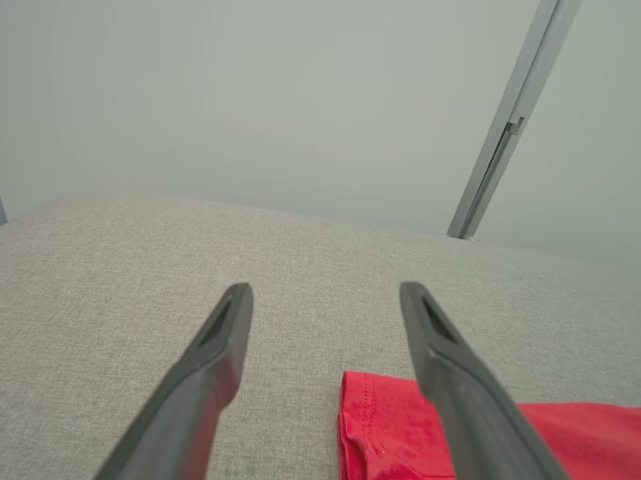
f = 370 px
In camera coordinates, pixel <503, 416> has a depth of 6.0 centimeters.
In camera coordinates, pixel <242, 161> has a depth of 73.0 centimeters.
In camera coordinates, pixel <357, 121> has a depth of 69.1 centimeters.
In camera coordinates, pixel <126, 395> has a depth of 20.9 centimeters.
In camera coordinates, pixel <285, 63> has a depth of 64.7 centimeters.
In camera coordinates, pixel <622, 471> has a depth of 19.2 centimeters.
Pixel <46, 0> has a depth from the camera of 60.2 centimeters.
